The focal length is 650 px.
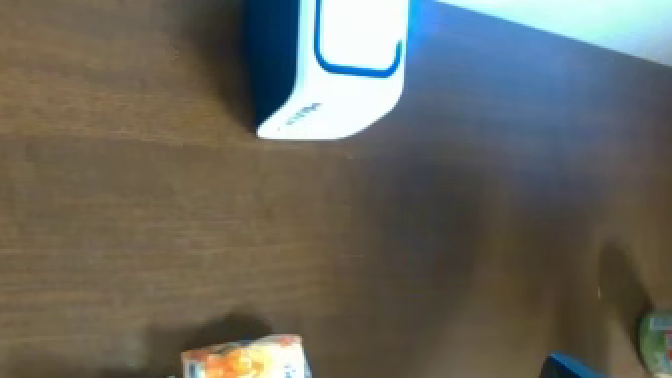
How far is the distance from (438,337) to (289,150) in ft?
0.580

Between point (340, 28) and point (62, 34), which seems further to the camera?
point (340, 28)

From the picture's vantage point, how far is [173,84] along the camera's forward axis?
383mm

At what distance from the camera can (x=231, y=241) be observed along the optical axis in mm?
386

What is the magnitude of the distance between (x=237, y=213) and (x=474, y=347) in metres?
0.226

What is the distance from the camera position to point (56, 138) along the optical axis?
324mm

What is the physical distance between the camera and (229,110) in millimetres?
407

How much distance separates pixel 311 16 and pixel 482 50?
0.291m

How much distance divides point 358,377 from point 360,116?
16.8 centimetres

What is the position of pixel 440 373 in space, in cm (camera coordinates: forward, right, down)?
(48.2, 7.1, 13.0)

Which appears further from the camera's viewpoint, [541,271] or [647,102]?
[647,102]

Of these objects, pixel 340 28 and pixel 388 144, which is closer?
pixel 340 28

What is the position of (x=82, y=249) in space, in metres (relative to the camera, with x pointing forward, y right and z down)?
(0.321, -0.132, 0.032)

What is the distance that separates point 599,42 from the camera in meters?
0.771

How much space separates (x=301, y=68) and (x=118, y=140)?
0.112m

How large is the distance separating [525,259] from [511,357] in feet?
0.287

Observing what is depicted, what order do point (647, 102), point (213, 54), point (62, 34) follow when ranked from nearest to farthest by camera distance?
point (62, 34) → point (213, 54) → point (647, 102)

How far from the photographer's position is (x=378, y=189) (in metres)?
0.483

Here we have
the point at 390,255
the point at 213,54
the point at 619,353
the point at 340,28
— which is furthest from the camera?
the point at 619,353

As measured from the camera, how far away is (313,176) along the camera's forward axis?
0.442m

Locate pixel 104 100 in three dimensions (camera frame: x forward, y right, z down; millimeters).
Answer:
(348, -131, -50)

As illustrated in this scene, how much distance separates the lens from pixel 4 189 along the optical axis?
300mm

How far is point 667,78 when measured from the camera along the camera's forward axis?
88.3cm
